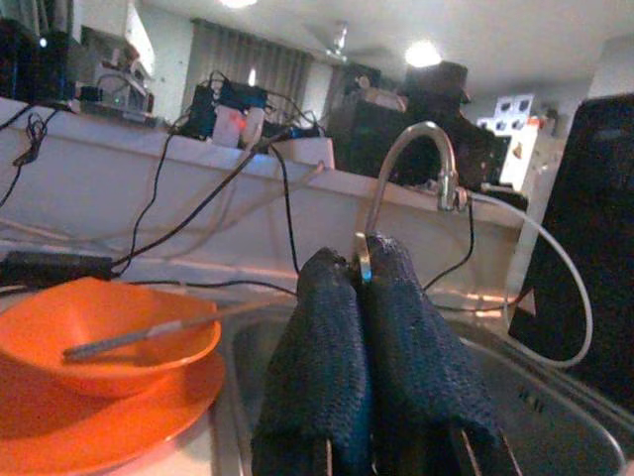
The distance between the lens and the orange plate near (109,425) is 0.300 m.
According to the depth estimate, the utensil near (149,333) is 0.364 m from the camera.
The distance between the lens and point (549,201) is 0.692 m.
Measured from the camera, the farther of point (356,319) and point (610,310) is point (610,310).
